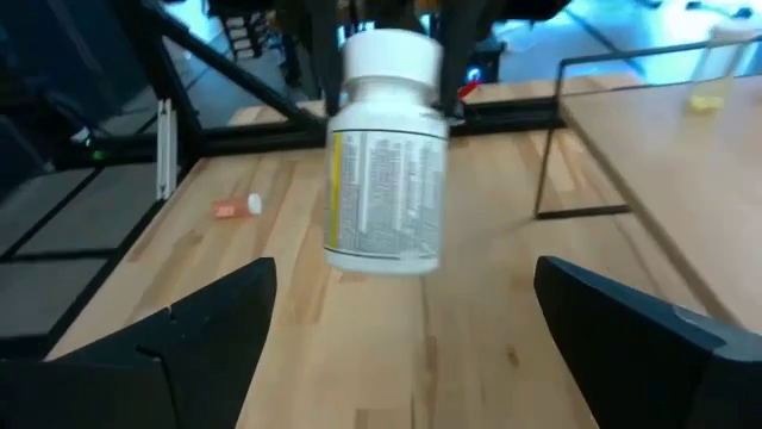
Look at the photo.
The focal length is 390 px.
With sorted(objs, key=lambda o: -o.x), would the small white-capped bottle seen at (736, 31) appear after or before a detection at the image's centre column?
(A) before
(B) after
(A) before
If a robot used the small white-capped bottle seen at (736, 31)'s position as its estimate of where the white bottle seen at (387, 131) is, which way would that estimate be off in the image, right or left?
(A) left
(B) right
(B) right
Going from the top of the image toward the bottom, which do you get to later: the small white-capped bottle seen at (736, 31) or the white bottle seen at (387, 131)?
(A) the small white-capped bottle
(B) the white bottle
(B) the white bottle
